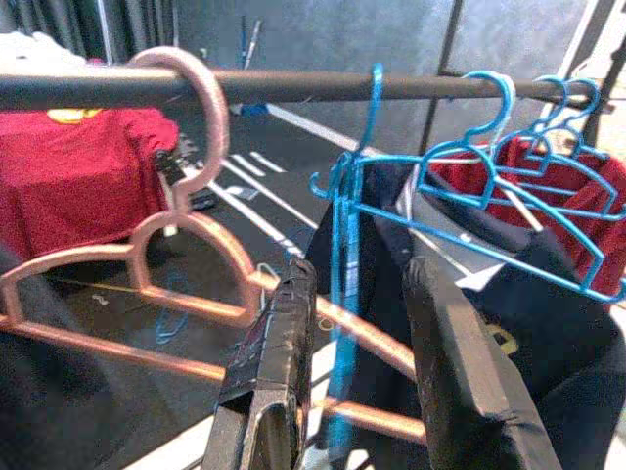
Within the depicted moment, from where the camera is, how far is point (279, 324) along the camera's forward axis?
76 millimetres

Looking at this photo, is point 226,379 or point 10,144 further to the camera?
point 10,144

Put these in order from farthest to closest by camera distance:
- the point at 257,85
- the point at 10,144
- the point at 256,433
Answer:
the point at 10,144 → the point at 257,85 → the point at 256,433

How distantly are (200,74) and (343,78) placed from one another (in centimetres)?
12.1

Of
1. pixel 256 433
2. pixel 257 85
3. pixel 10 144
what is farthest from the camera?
pixel 10 144

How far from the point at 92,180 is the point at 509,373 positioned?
118.2 centimetres

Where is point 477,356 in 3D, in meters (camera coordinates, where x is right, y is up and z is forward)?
(0.028, -0.021, 0.068)

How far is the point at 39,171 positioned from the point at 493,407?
3.896 ft

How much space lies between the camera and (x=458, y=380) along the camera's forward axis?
0.216ft

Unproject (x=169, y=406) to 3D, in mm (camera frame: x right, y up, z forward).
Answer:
(-345, -406, 929)

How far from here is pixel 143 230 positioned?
0.282m

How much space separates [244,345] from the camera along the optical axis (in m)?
0.076

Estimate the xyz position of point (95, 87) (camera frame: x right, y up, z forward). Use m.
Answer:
(-0.106, 0.072, 0.188)

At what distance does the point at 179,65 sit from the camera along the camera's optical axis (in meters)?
0.206

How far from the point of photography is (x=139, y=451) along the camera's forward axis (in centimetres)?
84.7

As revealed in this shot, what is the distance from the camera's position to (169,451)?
0.854 metres

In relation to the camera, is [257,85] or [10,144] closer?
[257,85]

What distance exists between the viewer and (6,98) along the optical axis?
16.9 cm

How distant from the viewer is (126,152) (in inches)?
44.52

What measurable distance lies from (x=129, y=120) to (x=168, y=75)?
1.097 m

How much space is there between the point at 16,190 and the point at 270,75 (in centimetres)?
98.8

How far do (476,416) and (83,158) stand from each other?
1220 millimetres

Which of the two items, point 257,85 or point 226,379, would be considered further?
point 257,85
